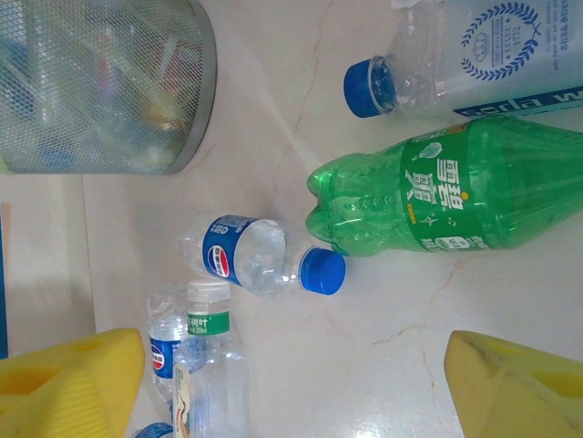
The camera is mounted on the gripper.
[request] If a perception system reported the blue label seen at (223, 234)'s side relative to the gripper in the camera view without error, which side would it report, left or right?
[reply] Left
[request] If a vertical crop line were drawn between the green bottle seen at (485, 182) and the blue label seen at (223, 234), which side, left or right, should you keep to retain the blue label seen at (223, 234)?
[reply] Left
[request] Towing the blue label seen at (223, 234) and the green bottle seen at (485, 182) away from the lens together, is the green bottle seen at (485, 182) the trailing one?
[reply] Yes
[request] After a horizontal flip of the image, would the blue-capped Pepsi bottle seen at (264, 255) sit on the right side of the green bottle seen at (485, 182)?
[reply] Yes
